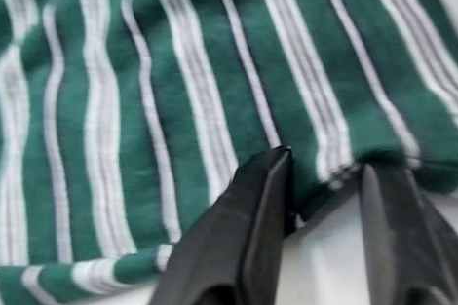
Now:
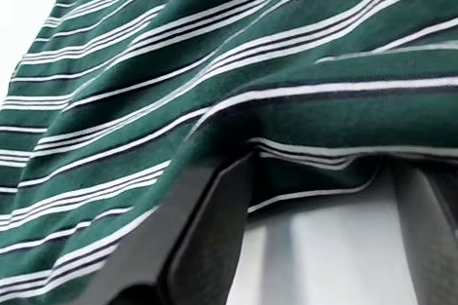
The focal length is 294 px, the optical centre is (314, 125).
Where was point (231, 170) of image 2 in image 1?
on the gripper
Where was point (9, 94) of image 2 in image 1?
out of view
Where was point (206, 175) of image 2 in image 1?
on the gripper
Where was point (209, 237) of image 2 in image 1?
on the gripper
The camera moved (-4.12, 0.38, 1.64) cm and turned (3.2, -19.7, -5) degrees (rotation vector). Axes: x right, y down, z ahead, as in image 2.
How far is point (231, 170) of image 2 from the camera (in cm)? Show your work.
Match in image 1: it moves with the camera, so can't triangulate
Depth by eye: about 7.5 cm
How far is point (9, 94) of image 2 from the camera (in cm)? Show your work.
Match in image 1: out of view, so can't triangulate
Depth by eye: about 19.3 cm
